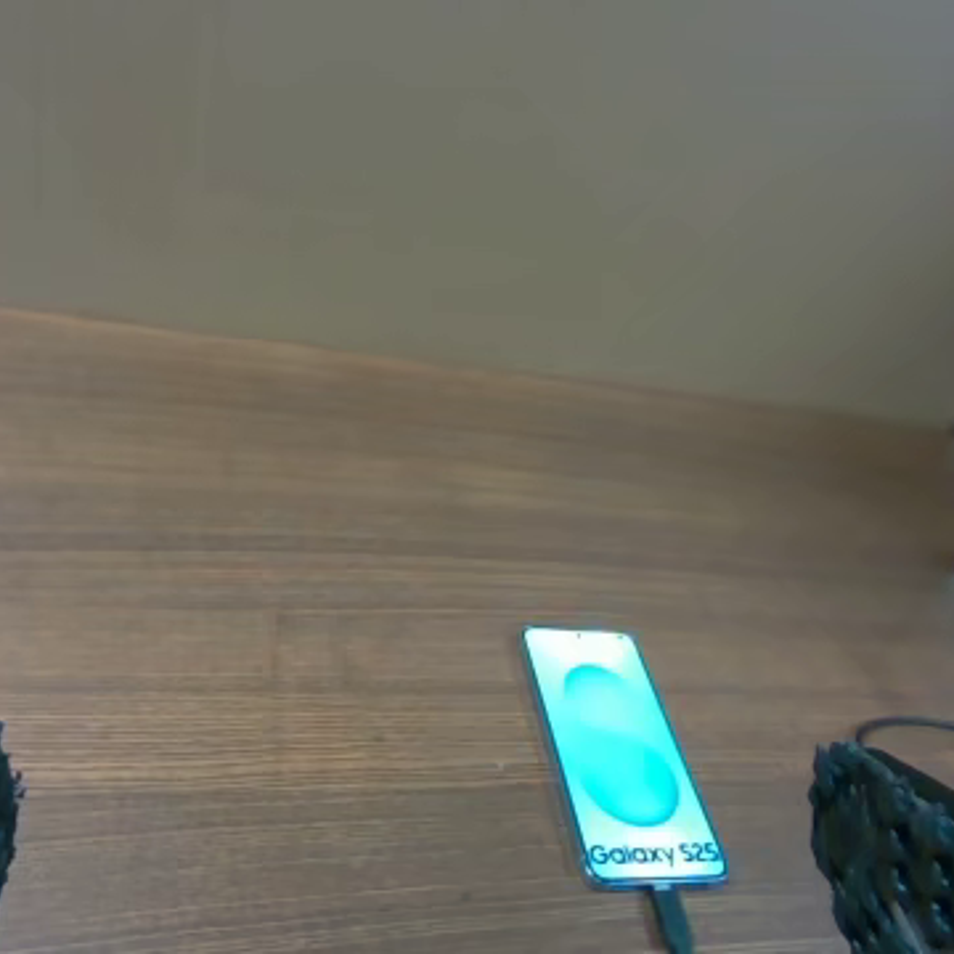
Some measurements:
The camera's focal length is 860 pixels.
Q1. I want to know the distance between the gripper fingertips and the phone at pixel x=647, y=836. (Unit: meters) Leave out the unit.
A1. 0.340

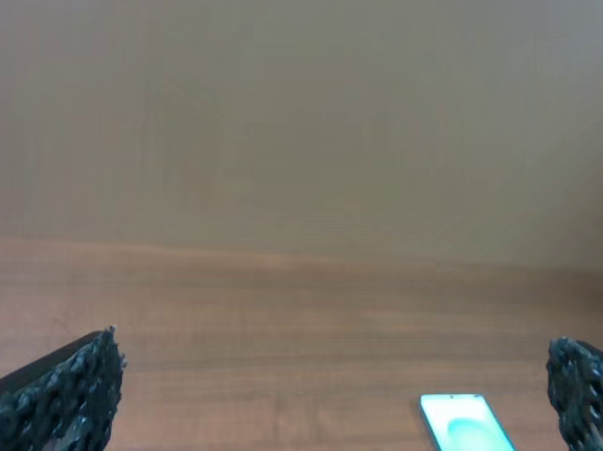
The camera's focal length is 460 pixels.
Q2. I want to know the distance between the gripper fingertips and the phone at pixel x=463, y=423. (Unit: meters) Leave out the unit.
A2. 0.379

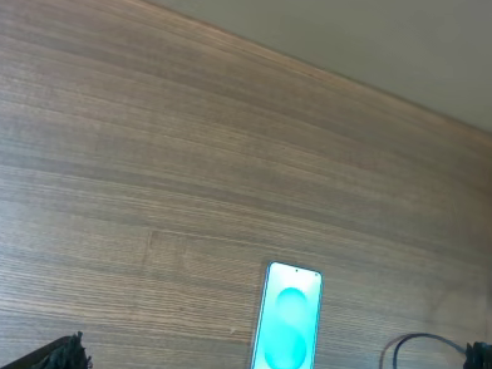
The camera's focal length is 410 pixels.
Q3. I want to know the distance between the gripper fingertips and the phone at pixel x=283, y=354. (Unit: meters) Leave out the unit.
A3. 0.374

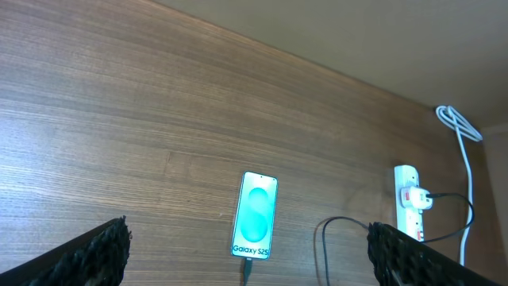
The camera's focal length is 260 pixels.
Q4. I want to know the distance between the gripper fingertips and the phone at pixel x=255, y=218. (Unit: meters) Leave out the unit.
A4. 0.376

